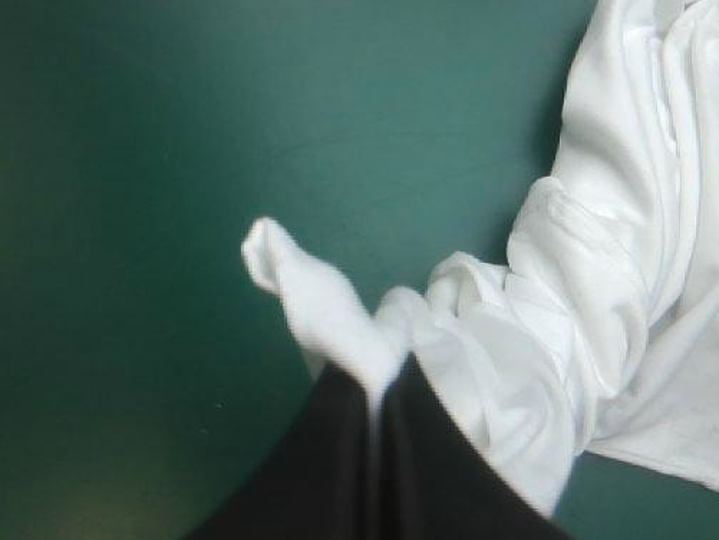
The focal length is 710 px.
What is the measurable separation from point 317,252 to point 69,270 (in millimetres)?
127

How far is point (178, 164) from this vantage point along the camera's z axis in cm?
37.3

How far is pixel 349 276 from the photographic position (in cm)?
36.2

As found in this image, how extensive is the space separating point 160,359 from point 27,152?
13.1cm

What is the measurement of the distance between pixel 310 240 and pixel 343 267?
2.2 centimetres

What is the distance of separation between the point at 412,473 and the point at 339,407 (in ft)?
0.058

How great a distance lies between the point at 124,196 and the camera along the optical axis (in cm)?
37.1

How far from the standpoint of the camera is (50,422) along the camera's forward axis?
0.358 m

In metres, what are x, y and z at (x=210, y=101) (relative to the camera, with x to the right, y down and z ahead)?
(-0.080, -0.091, 0.376)

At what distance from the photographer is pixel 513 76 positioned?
0.373 meters

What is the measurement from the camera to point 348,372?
0.352ft

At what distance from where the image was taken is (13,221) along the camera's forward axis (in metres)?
0.372

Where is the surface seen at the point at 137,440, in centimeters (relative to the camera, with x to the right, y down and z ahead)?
(-10.8, 8.2, 35.6)

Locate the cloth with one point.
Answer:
(636, 266)

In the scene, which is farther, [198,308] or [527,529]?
[198,308]

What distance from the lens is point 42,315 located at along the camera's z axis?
1.198 feet

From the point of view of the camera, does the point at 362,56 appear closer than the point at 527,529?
No
